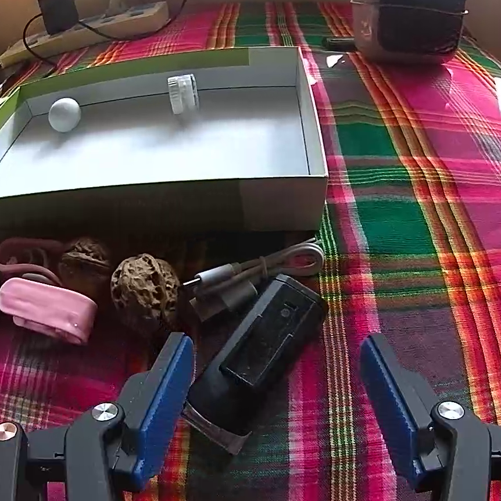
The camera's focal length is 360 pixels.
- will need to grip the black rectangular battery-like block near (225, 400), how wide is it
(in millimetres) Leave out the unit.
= 22
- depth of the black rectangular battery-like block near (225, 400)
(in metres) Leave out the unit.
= 0.110
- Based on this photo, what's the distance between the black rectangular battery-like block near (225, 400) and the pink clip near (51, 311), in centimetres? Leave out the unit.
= 8.0
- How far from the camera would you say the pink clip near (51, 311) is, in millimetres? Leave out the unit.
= 124
